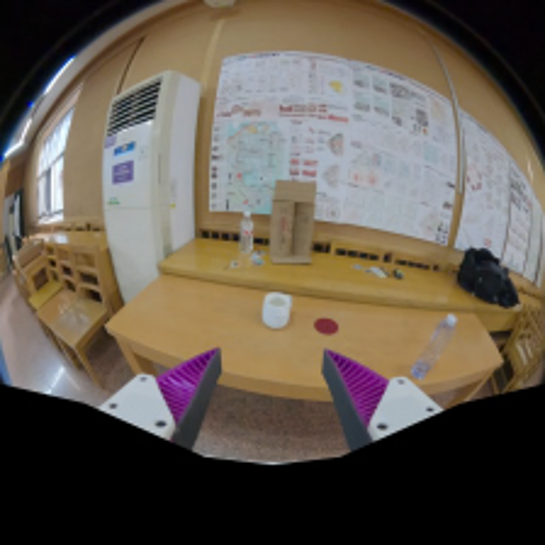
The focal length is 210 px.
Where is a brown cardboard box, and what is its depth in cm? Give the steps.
Location: (293, 220)
Edges: (271, 220), (312, 223)
Size in pixels = sqrt((312 - 271)^2 + (223 - 220)^2) = 41 px
Physical size: about 22.2 cm
Distance = focal length * physical size / size in pixels = 210 * 22.2 / 41 = 113.7 cm
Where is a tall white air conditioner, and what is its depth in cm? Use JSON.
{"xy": [149, 183], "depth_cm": 85.4}
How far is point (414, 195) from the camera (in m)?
1.05
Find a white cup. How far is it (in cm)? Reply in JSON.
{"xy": [276, 307], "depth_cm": 66.4}
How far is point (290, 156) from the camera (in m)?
1.10
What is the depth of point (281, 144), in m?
1.08
